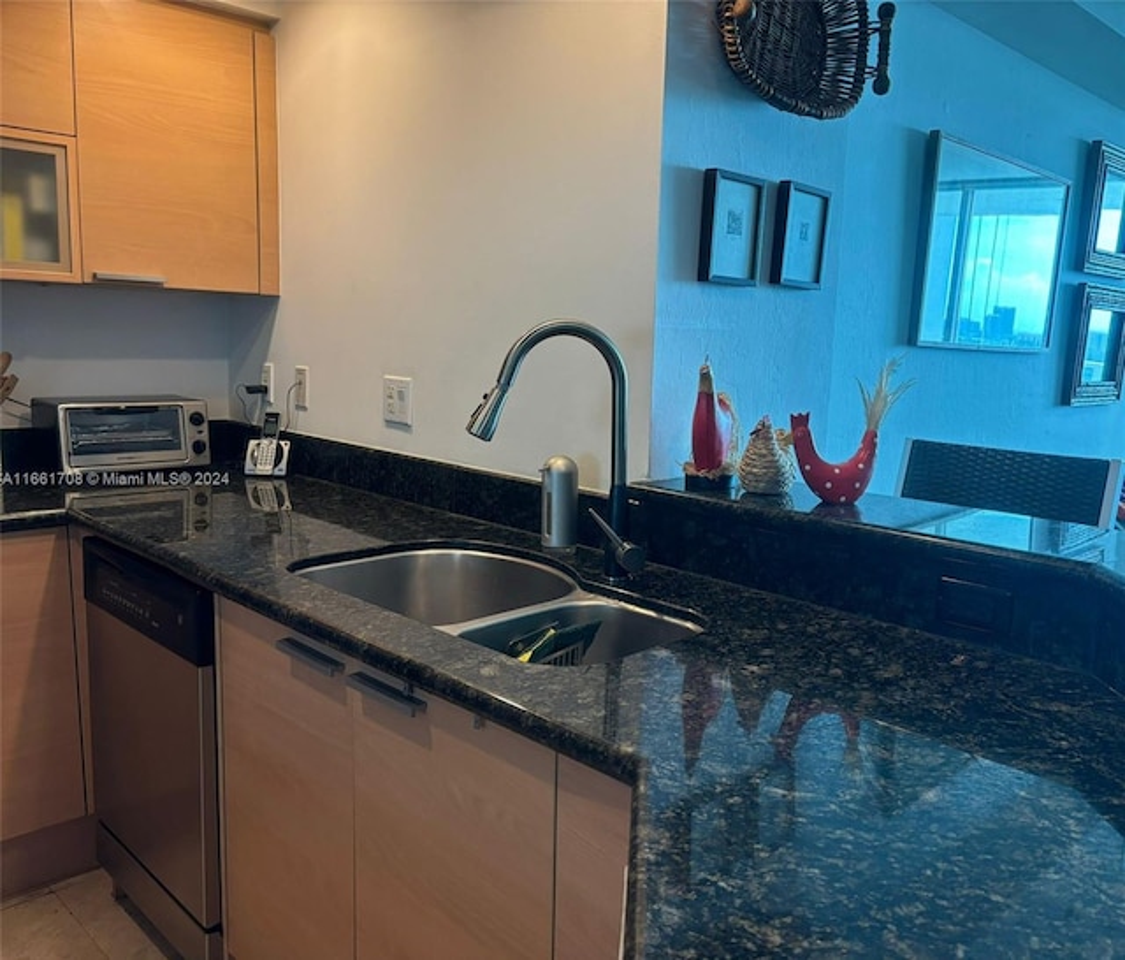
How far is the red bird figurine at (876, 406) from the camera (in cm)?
150.8
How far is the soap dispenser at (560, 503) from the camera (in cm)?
173.0
